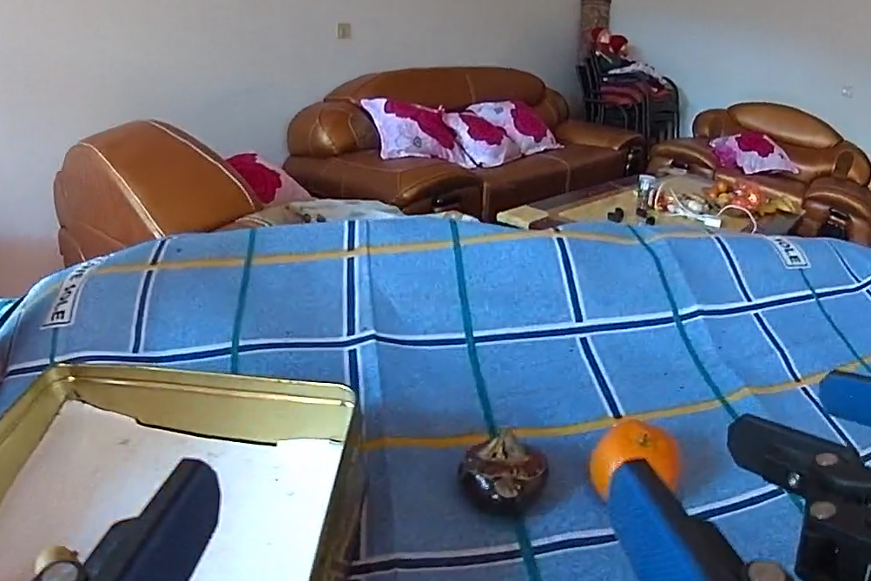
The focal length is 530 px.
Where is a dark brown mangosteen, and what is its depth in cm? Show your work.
Location: (503, 476)
Edges: (479, 508), (522, 443)
Apparent size = sqrt((522 - 479)^2 + (508 - 443)^2) = 78 px
Real size ≈ 3.7 cm
Distance = focal length * real size / apparent size = 530 * 3.7 / 78 = 25.1 cm
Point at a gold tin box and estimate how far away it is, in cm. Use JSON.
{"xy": [332, 509], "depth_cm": 18.4}
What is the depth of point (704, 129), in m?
3.16
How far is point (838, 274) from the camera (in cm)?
37.1
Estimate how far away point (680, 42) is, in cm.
333.3
